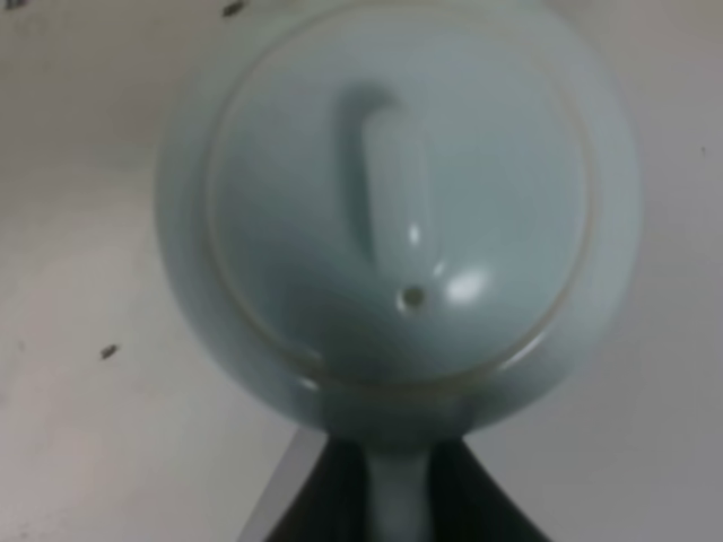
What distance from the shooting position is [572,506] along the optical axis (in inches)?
18.02

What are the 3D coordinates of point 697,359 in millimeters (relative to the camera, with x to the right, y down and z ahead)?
(207, 52, 424)

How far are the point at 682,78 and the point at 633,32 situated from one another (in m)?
0.039

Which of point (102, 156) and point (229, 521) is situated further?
point (229, 521)

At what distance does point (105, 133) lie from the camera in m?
0.224

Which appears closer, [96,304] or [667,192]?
[96,304]

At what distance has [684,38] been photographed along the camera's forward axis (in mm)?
373

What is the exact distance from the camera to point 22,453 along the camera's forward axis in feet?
0.999

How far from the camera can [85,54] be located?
201 millimetres

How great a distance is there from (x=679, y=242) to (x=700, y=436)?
12.7cm

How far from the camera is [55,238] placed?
0.237 metres

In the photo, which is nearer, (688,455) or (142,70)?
(142,70)

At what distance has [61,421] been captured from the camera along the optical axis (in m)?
0.311

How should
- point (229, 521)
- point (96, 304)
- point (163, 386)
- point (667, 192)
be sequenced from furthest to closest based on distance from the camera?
point (229, 521), point (667, 192), point (163, 386), point (96, 304)

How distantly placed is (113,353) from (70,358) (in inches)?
0.89

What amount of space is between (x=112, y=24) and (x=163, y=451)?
274 millimetres

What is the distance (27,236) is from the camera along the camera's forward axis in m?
0.228

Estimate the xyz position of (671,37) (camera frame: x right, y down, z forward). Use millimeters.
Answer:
(169, -129, 373)

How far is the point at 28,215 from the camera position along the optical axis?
8.77 inches

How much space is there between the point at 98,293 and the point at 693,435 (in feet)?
1.196

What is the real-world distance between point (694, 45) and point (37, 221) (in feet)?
1.117

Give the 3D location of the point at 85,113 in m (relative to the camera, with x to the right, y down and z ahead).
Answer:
(-0.085, -0.050, 0.214)

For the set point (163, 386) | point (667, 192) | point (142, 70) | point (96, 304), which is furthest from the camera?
point (667, 192)
